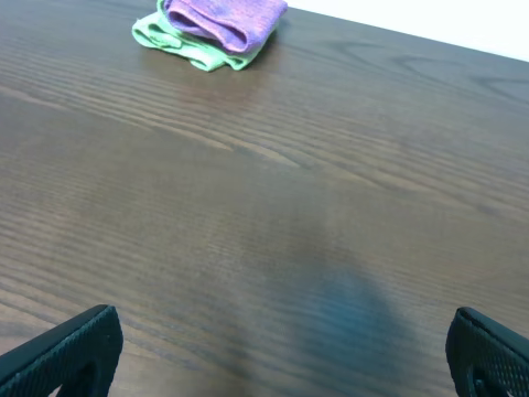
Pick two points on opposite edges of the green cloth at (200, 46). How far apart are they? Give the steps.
True size ≈ 13.4 cm
Edges: (135, 23), (247, 64)
Apparent size = √((247 - 135)² + (64 - 23)²) = 119 px
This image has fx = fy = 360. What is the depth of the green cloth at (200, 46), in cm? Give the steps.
Depth = focal length · true size / apparent size = 360 · 13.4 / 119 = 40.5 cm
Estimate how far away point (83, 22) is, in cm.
43.3
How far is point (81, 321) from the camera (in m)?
0.081
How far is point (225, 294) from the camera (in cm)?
22.9
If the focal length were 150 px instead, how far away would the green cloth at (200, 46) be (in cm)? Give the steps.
Depth = focal length · true size / apparent size = 150 · 13.4 / 119 = 16.9 cm
